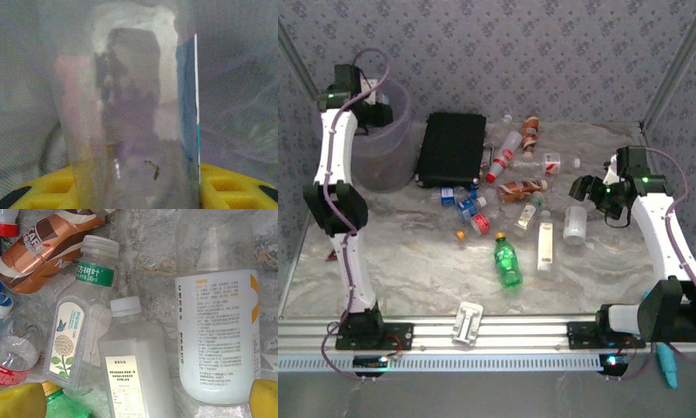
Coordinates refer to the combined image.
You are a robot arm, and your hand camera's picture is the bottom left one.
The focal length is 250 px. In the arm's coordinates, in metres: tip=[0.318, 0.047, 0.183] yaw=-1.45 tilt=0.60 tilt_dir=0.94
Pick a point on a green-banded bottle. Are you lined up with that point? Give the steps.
Green-banded bottle: pixel (78, 331)
Where the gripper would land, going straight down: (207, 340)
Error right in the image ≈ -0.130 m
Error up in the image ≈ -0.002 m
Image right, in the arm's axes = (cos(yaw), sin(yaw)) = (cos(-1.45), sin(-1.45)) = (0.121, -0.993)
Image up, in the arm's axes = (-sin(yaw), cos(yaw)) = (0.993, 0.121)
Move = error right × image right + error up × image up = -0.130 × (0.121, -0.993) + (-0.002) × (0.993, 0.121) = (-0.018, 0.129) m
Target = tip + move = (0.318, 0.047) + (-0.018, 0.129) = (0.300, 0.176) m
Distance to move = √((-0.018)² + 0.129²) = 0.130 m
Lined up (within 0.02 m)? 0.130 ≥ 0.02, so no
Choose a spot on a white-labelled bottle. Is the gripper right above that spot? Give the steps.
White-labelled bottle: pixel (131, 382)
Where the gripper would land, going straight down: (207, 340)
Error right in the image ≈ -0.072 m
Error up in the image ≈ -0.047 m
Image right, in the arm's axes = (cos(yaw), sin(yaw)) = (cos(-1.45), sin(-1.45)) = (0.121, -0.993)
Image up, in the arm's axes = (-sin(yaw), cos(yaw)) = (0.993, 0.121)
Move = error right × image right + error up × image up = -0.072 × (0.121, -0.993) + (-0.047) × (0.993, 0.121) = (-0.055, 0.066) m
Target = tip + move = (0.318, 0.047) + (-0.055, 0.066) = (0.263, 0.113) m
Distance to move = √((-0.055)² + 0.066²) = 0.086 m
Lined up (within 0.02 m)? 0.086 ≥ 0.02, so no
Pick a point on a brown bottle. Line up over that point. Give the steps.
Brown bottle: pixel (46, 242)
Where the gripper would land, going straight down: (207, 340)
Error right in the image ≈ -0.172 m
Error up in the image ≈ 0.090 m
Image right, in the arm's axes = (cos(yaw), sin(yaw)) = (cos(-1.45), sin(-1.45)) = (0.121, -0.993)
Image up, in the arm's axes = (-sin(yaw), cos(yaw)) = (0.993, 0.121)
Move = error right × image right + error up × image up = -0.172 × (0.121, -0.993) + 0.090 × (0.993, 0.121) = (0.069, 0.182) m
Target = tip + move = (0.318, 0.047) + (0.069, 0.182) = (0.387, 0.229) m
Distance to move = √(0.069² + 0.182²) = 0.195 m
Lined up before the move (within 0.02 m)? 0.195 ≥ 0.02, so no
